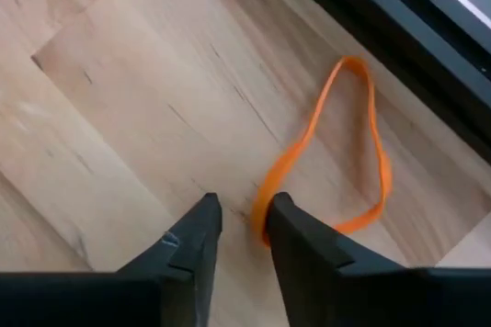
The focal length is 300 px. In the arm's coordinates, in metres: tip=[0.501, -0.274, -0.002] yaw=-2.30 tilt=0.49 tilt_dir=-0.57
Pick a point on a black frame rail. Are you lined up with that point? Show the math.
Black frame rail: pixel (441, 51)
Where the gripper would land: (249, 210)
Gap right in the image ≈ 0.061 m
Gap up in the image ≈ 0.052 m
Image right, in the arm's axes = (cos(yaw), sin(yaw)) = (cos(-2.30), sin(-2.30)) = (-0.666, -0.746)
Image up, in the arm's axes = (-sin(yaw), cos(yaw)) = (0.746, -0.666)
Move = gap right × image right + gap up × image up = 0.061 × (-0.666, -0.746) + 0.052 × (0.746, -0.666) = (-0.002, -0.080) m
Target = tip + move = (0.501, -0.274) + (-0.002, -0.080) = (0.499, -0.354) m
Length of the move = √((-0.002)² + (-0.080)²) = 0.080 m
Lined up (within 0.02 m)? 0.080 ≥ 0.02, so no
